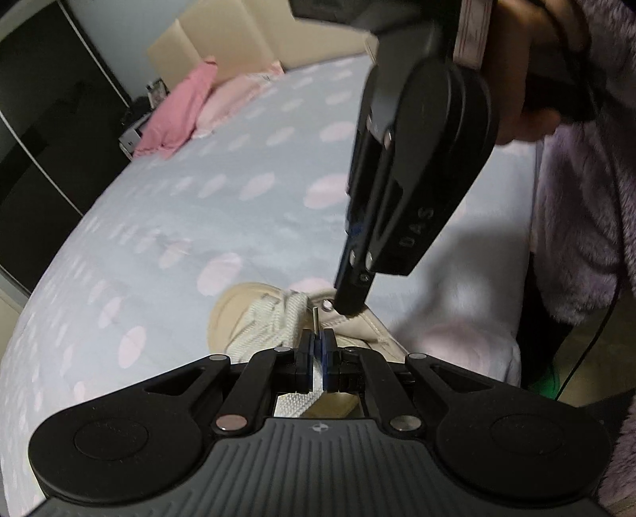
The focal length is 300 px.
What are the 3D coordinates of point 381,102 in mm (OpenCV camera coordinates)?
(26, -68, 108)

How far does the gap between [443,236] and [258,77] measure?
107.8cm

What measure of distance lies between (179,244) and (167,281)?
8.3cm

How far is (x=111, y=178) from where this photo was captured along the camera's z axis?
1.90 metres

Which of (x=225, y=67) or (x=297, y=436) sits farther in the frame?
(x=225, y=67)

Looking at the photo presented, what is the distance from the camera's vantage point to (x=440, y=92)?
6.1 centimetres

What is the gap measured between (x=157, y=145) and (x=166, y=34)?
0.67 m

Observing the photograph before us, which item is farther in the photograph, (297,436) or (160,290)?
(160,290)

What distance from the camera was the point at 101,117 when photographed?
1.68 m

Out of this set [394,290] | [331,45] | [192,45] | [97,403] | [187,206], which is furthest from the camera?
[192,45]

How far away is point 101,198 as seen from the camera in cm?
120.6

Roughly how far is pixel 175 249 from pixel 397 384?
0.49 meters

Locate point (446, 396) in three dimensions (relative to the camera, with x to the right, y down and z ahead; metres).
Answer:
(0.033, 0.033, 0.066)

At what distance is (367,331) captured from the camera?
0.569 feet

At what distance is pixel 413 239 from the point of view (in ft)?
0.31

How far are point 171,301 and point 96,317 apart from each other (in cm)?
25.5

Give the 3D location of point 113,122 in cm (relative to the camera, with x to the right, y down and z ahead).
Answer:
(-166.3, -116.7, 177.0)

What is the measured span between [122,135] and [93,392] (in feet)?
6.71

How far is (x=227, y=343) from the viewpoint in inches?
8.94

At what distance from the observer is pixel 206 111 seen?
0.94 metres

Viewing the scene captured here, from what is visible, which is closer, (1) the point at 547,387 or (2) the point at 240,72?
(1) the point at 547,387

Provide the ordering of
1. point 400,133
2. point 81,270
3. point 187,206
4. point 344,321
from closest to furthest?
point 400,133 → point 344,321 → point 187,206 → point 81,270

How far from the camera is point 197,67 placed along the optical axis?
3.061 ft
